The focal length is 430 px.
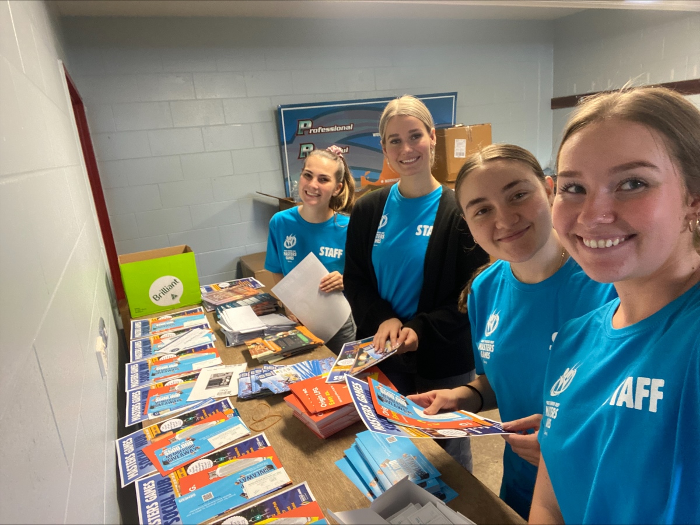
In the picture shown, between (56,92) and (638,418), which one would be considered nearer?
(638,418)

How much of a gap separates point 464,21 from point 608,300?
4.51 m

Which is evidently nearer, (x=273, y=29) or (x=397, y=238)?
(x=397, y=238)

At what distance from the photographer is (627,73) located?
15.0 ft

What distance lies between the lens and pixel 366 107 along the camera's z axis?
165 inches

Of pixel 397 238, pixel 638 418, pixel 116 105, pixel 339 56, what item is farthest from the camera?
pixel 339 56

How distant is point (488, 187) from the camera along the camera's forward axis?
3.65 ft

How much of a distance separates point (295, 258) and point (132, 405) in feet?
3.58

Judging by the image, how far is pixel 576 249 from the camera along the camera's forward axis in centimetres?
74

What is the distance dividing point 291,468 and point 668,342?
88 cm

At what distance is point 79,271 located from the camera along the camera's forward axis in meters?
1.25

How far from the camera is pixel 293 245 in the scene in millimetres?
2285

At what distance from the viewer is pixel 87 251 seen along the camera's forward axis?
156cm

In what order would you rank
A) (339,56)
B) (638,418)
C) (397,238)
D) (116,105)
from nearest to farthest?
(638,418)
(397,238)
(116,105)
(339,56)

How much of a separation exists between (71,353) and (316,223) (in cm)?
148

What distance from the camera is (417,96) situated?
445 cm

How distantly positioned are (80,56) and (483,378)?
11.8 feet

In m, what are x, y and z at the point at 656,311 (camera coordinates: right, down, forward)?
(0.49, 0.08, 0.68)

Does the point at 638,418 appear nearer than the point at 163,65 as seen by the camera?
Yes

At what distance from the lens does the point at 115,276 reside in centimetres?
296

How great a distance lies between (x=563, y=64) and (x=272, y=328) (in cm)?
503

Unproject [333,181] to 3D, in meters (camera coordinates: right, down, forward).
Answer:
(-0.09, -0.42, 2.21)

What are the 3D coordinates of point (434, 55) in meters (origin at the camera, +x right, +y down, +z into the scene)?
(0.89, -2.18, 4.49)
